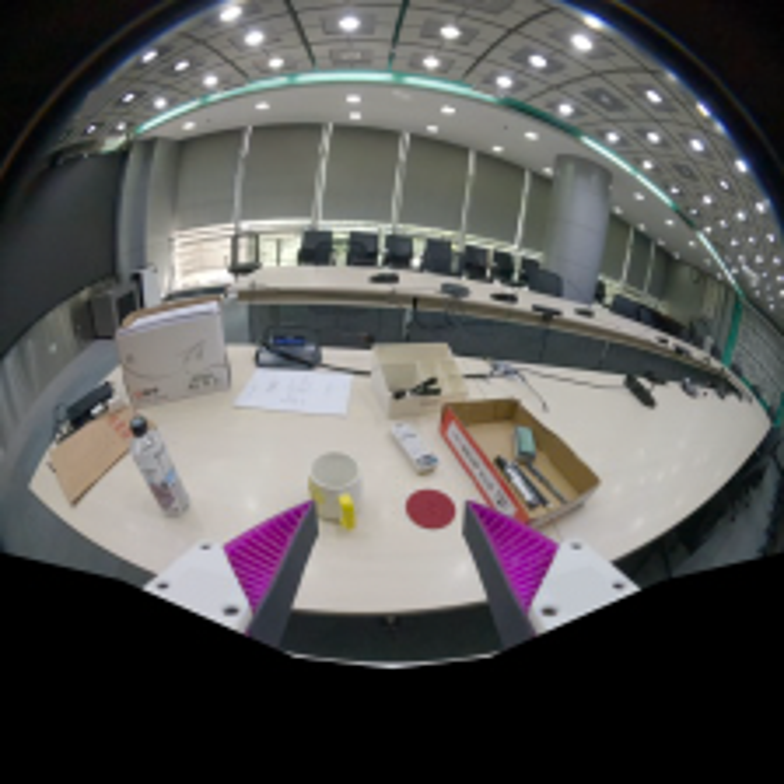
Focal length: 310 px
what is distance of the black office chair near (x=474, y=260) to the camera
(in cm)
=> 531.5
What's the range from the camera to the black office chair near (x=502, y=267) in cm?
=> 553.4
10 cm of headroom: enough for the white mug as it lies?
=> Yes.
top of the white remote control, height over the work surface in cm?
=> 2.6
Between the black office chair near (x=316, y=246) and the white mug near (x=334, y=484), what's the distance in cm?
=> 448.0
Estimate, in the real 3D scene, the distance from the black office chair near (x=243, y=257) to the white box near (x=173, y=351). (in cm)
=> 486.2
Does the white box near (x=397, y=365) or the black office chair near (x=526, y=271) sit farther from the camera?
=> black office chair
